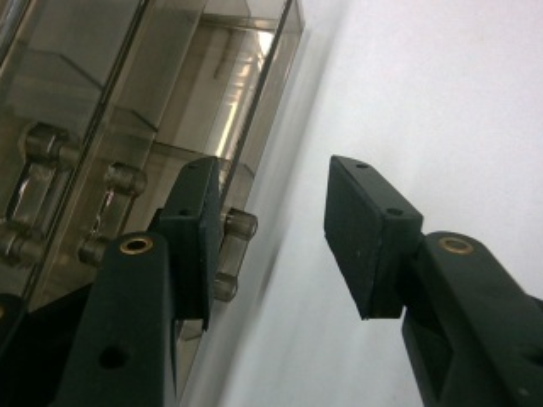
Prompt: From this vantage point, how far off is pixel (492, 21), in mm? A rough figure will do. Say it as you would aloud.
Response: One hundred sixty-two millimetres

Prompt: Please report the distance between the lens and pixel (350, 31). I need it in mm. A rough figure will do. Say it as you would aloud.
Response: One hundred seventy-five millimetres

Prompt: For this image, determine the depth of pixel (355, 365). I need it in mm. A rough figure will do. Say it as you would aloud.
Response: One hundred forty-five millimetres

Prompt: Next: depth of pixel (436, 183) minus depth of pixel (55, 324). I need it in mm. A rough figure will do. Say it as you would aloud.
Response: Eighty-seven millimetres

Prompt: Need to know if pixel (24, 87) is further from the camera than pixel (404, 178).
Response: No

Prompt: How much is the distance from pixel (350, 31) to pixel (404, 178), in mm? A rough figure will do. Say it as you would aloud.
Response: Seventy-five millimetres

